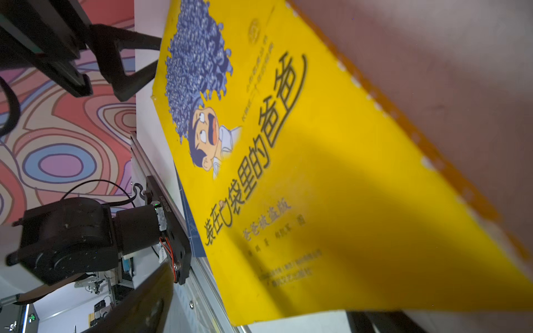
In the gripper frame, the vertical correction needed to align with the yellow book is 0.06 m up.
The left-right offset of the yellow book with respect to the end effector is 0.03 m to the right.
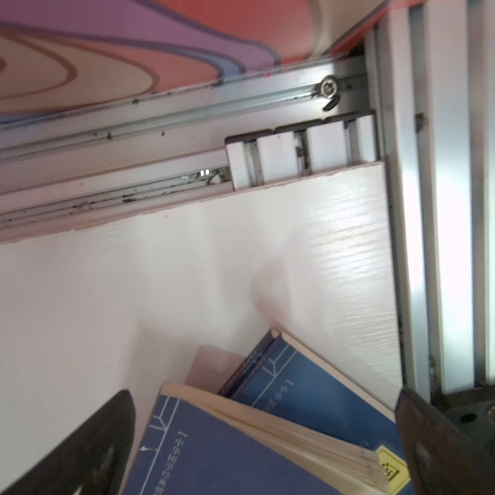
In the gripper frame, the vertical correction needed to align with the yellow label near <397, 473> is 0.10 m down.
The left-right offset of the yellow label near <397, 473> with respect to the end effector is 0.08 m to the right.
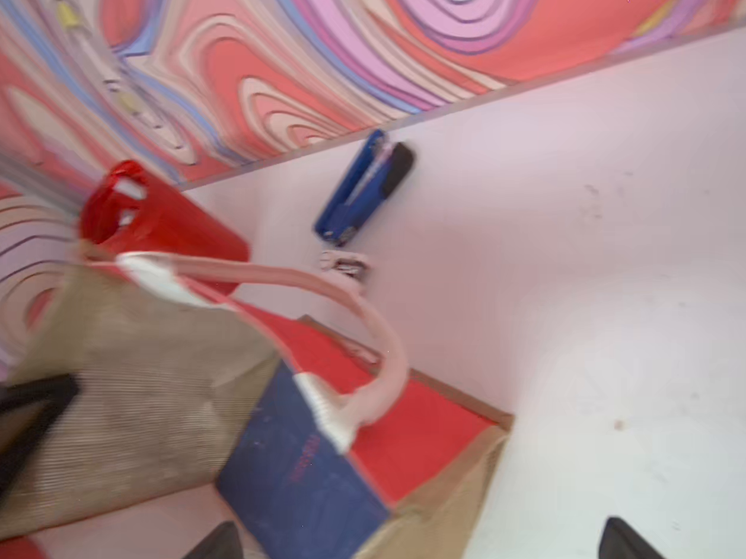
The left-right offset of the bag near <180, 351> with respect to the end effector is 0.19 m to the left.
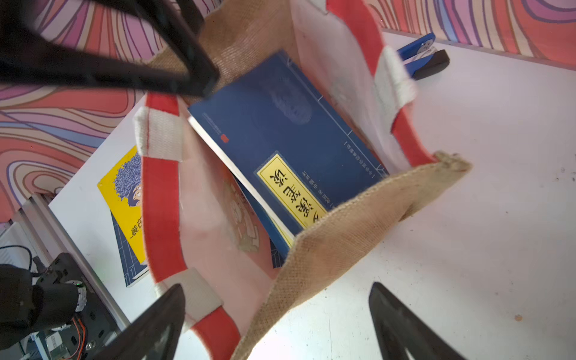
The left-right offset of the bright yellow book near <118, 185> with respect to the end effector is 0.32 m to the left.
